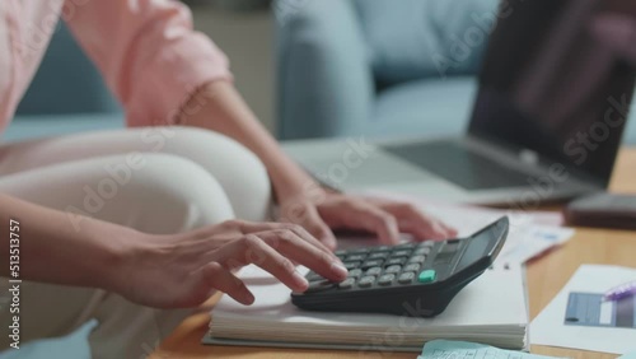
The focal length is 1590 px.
### Which is farther out, the black calculator at 406,275 or the laptop keyboard at 459,166? Reply in plain English.
That would be the laptop keyboard.

### depth from camera for the spiral notebook at 373,332
No need to be exact. Reply in plain English.
That's 104 centimeters.

